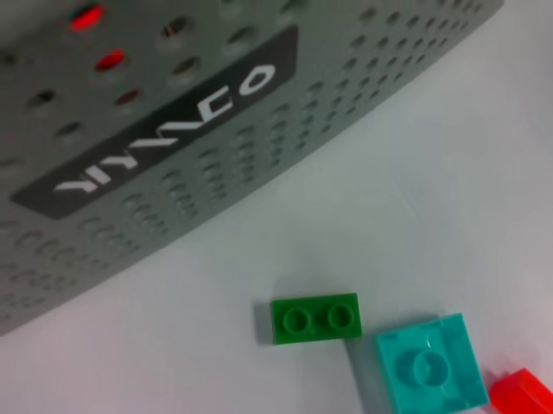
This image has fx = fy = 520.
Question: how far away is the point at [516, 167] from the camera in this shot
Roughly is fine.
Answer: 21 centimeters

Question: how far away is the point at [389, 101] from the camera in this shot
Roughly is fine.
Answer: 21 centimeters

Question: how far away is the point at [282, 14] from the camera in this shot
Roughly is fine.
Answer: 9 centimeters

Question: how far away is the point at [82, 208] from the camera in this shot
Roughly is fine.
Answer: 11 centimeters

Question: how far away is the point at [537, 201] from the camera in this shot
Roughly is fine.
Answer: 21 centimeters

